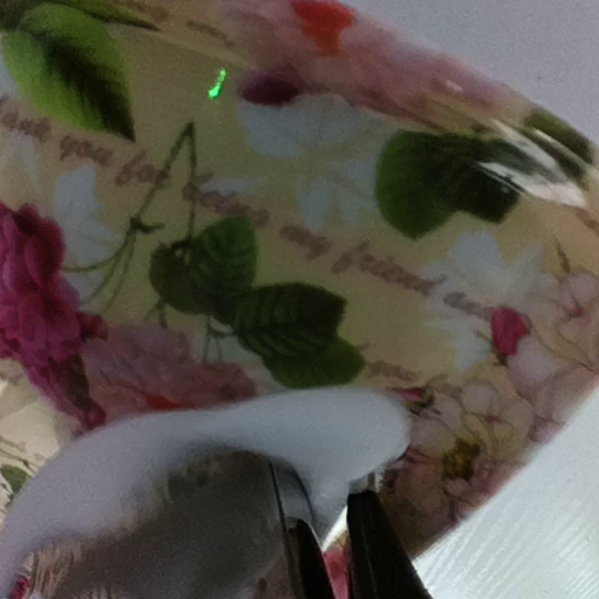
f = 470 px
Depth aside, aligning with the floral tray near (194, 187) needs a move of twenty-one millimetres to the left and seventy millimetres up.
